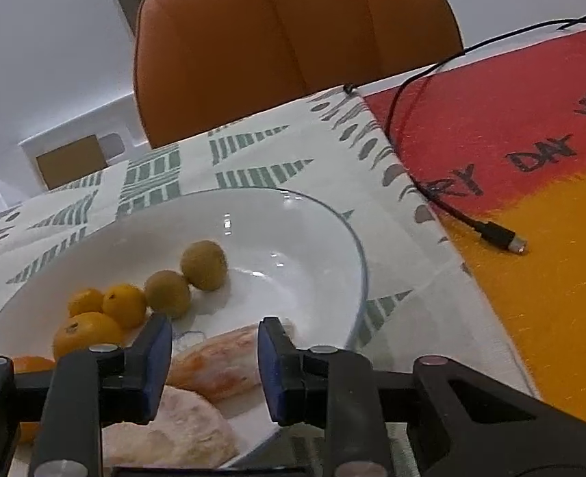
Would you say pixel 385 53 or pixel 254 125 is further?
pixel 385 53

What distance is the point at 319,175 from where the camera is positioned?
35.7 centimetres

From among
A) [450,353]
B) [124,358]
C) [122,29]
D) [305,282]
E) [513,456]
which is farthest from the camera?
[122,29]

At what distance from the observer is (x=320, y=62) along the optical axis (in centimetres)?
74.2

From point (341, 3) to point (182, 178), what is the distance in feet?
1.470

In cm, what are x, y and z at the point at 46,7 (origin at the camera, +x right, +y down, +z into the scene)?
(-79.0, -75.7, 141.3)

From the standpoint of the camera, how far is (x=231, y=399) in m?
0.204

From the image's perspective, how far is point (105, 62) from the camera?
5.081 feet

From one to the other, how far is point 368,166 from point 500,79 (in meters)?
0.197

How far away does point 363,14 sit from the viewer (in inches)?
27.97

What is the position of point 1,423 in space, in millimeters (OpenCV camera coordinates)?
(-47, 32, 71)

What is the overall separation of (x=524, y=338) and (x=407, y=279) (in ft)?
0.209

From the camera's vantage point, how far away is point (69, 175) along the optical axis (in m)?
1.666

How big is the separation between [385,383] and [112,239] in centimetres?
24.8

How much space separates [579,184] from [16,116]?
1.780 metres

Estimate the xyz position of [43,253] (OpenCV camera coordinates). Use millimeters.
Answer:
(-204, 14, 386)

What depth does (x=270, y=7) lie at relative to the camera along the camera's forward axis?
713 mm

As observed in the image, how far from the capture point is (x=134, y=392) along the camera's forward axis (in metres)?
0.090

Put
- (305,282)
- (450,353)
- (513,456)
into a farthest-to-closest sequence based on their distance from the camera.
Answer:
(305,282)
(450,353)
(513,456)

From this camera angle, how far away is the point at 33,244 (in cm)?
40.6

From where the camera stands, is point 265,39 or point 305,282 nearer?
point 305,282

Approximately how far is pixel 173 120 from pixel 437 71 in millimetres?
353

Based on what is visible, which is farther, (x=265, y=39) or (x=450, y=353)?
(x=265, y=39)
